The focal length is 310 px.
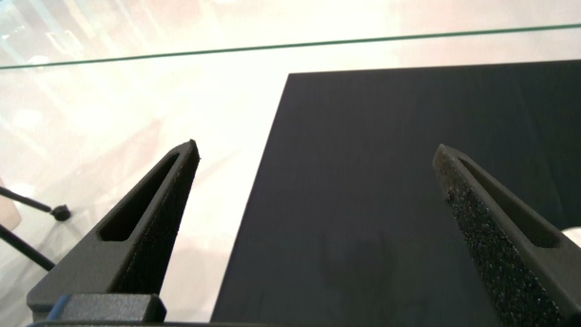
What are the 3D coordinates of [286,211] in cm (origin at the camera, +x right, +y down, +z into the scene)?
(-0.8, 9.7, 62.3)

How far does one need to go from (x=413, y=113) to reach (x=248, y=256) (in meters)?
0.492

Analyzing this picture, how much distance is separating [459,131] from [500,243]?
668 millimetres

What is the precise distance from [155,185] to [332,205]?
0.536 m

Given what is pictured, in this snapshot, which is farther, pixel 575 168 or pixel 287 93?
pixel 287 93

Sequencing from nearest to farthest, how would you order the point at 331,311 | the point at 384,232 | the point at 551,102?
1. the point at 331,311
2. the point at 384,232
3. the point at 551,102

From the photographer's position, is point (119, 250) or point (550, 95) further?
point (550, 95)

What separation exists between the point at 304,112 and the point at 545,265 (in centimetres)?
74.8

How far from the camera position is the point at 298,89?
0.871 m

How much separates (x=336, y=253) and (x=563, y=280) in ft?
1.646

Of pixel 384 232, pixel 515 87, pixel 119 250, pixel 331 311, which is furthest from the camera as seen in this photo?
pixel 515 87

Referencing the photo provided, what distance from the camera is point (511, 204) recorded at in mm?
92

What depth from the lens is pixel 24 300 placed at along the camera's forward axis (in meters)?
0.666

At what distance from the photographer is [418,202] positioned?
58.2 centimetres

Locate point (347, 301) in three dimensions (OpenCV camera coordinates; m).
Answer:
(0.092, 0.223, 0.497)

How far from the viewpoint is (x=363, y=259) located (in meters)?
0.535

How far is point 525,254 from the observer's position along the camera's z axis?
76 millimetres

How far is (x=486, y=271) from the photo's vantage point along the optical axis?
91 millimetres

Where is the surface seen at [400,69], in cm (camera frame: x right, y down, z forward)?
(30.1, -25.6, 83.8)

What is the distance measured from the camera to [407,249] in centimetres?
53.1

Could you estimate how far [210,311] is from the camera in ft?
1.733

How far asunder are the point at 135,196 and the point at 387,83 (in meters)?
0.815
